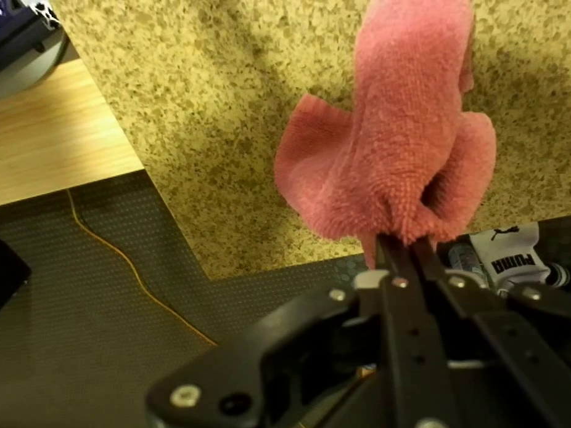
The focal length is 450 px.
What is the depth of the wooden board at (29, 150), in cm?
51.1
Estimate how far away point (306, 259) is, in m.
0.410
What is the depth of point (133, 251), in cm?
161.7
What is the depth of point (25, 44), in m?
0.434
